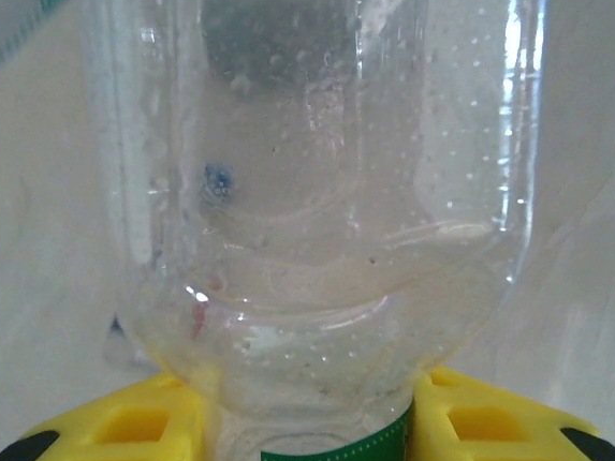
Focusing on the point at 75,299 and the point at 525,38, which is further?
the point at 525,38

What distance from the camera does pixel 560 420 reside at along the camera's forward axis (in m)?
0.065

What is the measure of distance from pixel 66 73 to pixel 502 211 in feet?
1.465

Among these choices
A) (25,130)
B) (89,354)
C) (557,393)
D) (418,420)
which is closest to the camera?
(418,420)

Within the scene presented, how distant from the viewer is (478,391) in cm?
7.5

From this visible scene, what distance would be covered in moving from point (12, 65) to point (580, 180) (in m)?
0.567

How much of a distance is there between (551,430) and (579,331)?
302mm

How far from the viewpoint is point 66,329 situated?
1.062 ft

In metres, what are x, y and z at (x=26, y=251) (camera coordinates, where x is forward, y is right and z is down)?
(0.351, -0.237, 0.018)

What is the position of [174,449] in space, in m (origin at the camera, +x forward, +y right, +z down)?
(0.059, -0.019, 0.031)

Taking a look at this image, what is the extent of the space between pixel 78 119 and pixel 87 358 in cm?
23.1

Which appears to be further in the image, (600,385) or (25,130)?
(25,130)

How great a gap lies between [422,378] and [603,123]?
41.3cm

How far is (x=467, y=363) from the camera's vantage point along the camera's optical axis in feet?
0.999

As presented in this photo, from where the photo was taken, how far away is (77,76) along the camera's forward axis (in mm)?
427

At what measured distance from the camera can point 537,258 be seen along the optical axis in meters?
0.334

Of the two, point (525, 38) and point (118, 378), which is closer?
point (118, 378)

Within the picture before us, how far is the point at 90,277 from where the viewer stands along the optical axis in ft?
1.115

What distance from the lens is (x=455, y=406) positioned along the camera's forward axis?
71mm

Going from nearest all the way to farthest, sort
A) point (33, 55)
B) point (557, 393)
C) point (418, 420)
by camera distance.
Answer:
point (418, 420) < point (557, 393) < point (33, 55)

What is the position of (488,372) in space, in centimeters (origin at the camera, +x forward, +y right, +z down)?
(30.2, 13.0, 10.2)

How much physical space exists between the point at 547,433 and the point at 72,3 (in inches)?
22.98

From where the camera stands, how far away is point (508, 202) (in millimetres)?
359
